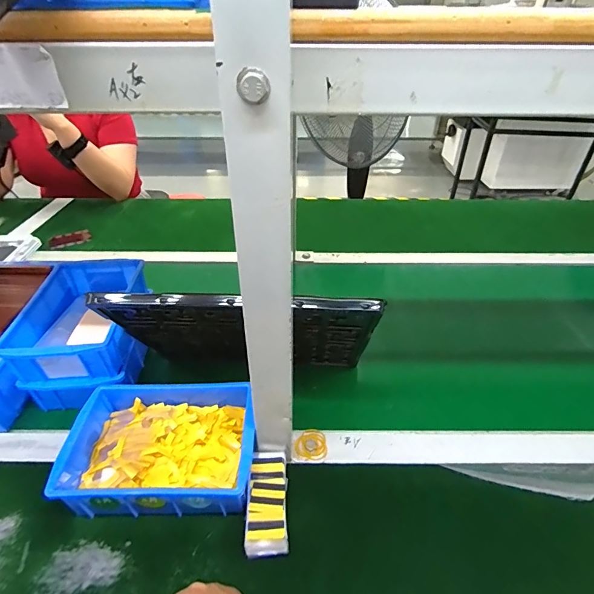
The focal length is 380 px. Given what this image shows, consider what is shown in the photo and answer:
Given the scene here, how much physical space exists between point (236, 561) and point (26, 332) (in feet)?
1.26

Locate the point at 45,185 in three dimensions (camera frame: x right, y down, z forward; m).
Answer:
(-0.750, -0.333, 1.121)

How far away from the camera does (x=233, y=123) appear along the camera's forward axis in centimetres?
22.0

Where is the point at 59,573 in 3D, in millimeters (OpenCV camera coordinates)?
(-230, 267, 364)

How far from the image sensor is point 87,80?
24.0 cm

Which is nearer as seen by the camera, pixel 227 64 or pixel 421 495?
pixel 227 64

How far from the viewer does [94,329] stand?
0.52 m

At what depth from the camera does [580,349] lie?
57.7cm

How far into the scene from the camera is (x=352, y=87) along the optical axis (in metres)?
0.24

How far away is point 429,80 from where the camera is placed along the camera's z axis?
0.24 meters

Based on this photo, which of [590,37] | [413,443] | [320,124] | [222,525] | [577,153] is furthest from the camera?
[577,153]

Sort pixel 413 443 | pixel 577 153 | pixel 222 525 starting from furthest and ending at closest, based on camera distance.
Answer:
pixel 577 153 → pixel 413 443 → pixel 222 525

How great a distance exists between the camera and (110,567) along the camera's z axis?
1.200 feet

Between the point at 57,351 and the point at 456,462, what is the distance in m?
0.48

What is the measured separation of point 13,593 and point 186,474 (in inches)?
7.02

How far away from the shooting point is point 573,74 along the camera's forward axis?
23.7 cm

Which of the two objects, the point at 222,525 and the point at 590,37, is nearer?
the point at 590,37

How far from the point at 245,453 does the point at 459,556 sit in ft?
0.79

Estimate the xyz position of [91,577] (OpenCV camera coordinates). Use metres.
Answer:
(-0.196, 0.269, 0.359)

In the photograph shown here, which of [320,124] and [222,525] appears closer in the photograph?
[222,525]

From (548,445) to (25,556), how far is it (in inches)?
23.12

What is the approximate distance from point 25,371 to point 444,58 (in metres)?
0.55

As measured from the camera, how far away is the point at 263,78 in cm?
20.3
